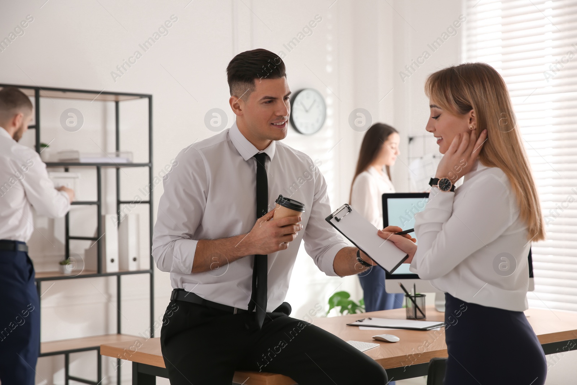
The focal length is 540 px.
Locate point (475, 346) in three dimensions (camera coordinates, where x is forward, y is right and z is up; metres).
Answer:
(1.41, 0.49, -0.41)

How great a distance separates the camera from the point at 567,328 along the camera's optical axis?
7.04 ft

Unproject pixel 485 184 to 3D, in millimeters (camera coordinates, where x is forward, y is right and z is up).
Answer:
(1426, 524, 20)

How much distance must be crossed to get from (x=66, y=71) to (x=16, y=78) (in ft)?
1.05

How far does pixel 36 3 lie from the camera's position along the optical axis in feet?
11.6

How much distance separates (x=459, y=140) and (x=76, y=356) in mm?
3152

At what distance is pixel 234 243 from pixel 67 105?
245 centimetres

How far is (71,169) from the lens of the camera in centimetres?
366

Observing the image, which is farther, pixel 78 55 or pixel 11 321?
pixel 78 55

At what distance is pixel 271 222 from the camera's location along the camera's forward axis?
1.65 metres

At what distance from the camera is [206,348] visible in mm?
1605

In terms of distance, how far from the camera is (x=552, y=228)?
378 cm

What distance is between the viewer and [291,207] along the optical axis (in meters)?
1.62

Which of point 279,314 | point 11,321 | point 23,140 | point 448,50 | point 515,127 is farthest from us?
point 448,50

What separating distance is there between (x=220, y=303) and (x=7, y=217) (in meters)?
1.85

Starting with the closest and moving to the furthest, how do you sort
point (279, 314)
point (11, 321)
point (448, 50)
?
point (279, 314), point (11, 321), point (448, 50)

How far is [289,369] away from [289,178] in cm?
72

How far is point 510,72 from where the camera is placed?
4023mm

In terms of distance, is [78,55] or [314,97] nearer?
[78,55]

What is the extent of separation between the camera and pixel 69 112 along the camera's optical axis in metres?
3.64

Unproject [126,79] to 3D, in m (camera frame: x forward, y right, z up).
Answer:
(3.86, -1.17, 0.81)

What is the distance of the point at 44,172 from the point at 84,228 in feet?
2.22
